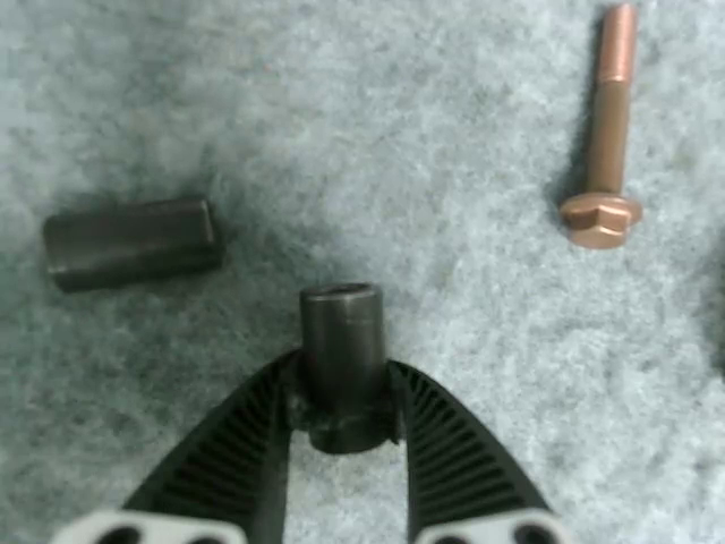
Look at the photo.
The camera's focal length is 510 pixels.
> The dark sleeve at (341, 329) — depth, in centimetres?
Around 10.4 cm
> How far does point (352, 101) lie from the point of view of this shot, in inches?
Around 5.5 in
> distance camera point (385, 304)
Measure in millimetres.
Around 133 mm
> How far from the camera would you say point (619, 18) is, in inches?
Around 6.0 in
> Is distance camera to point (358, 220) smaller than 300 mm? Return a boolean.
True
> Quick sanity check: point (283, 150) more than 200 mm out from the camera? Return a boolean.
False
